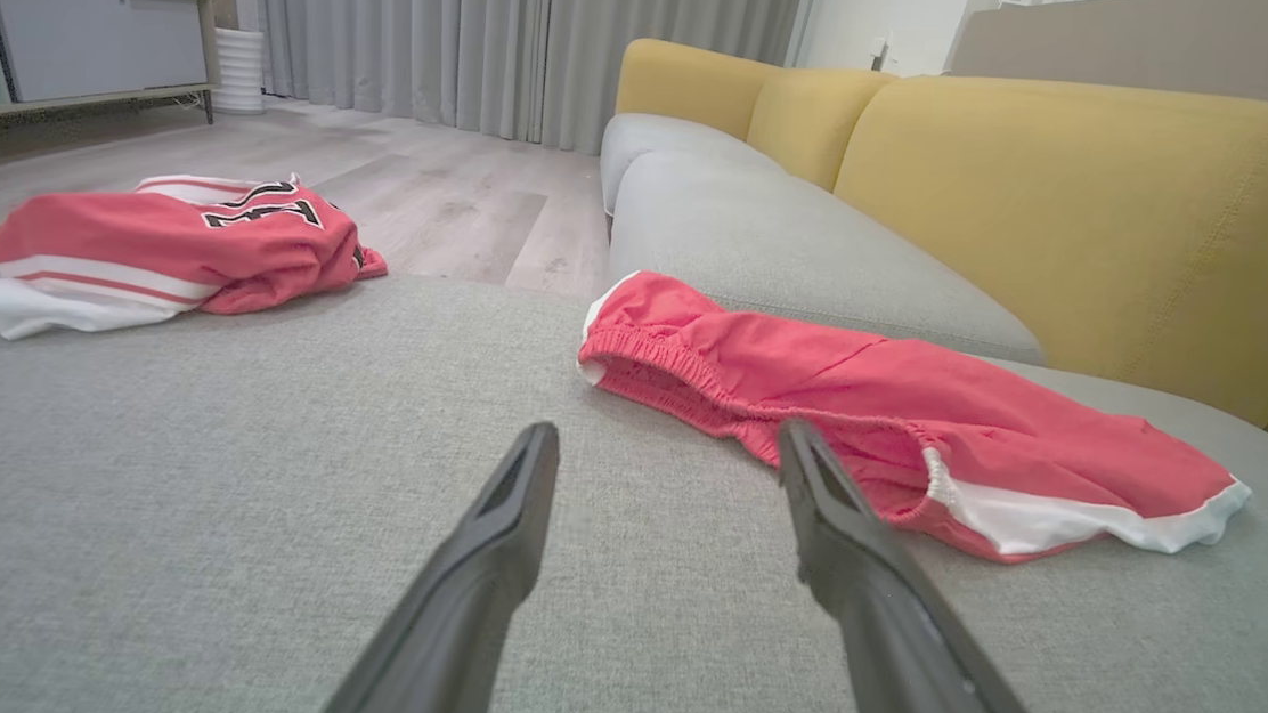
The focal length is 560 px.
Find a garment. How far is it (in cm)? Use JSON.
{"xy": [991, 464], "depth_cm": 25.7}
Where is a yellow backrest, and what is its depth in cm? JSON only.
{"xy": [1169, 219], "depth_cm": 65.6}
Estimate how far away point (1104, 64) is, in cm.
113.0
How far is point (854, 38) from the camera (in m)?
2.401
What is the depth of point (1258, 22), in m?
0.828
